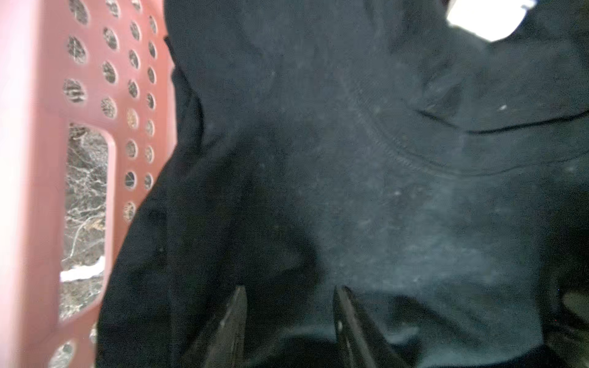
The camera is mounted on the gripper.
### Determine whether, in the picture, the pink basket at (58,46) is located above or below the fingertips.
above

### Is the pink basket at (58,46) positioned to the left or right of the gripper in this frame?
left

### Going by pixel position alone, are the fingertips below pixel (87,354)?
no

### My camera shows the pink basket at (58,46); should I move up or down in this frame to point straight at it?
up

